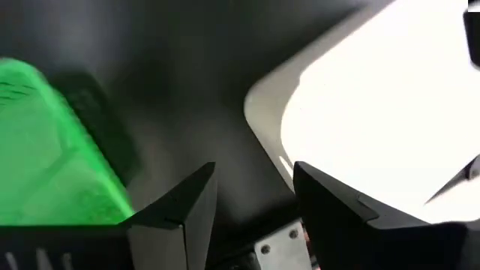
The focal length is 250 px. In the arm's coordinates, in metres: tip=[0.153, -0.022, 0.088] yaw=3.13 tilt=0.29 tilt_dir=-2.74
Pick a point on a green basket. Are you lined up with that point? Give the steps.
Green basket: at (62, 190)
Spot straight below the gripper: (218, 127)
Error right in the image ≈ -0.117 m
Error up in the image ≈ -0.038 m
Image right, in the arm's axes = (cos(yaw), sin(yaw)) = (cos(3.13), sin(3.13)) = (-1.000, 0.012)
Image up, in the arm's axes = (-sin(yaw), cos(yaw)) = (-0.012, -1.000)
Move = error right · image right + error up · image up = -0.117 · (-1.000, 0.012) + (-0.038) · (-0.012, -1.000) = (0.117, 0.037) m
Target = tip + move = (0.153, -0.022) + (0.117, 0.037) = (0.270, 0.015) m
Distance to move = √(0.117² + 0.037²) = 0.123 m
Lined up (within 0.02 m)? 0.123 ≥ 0.02, so no
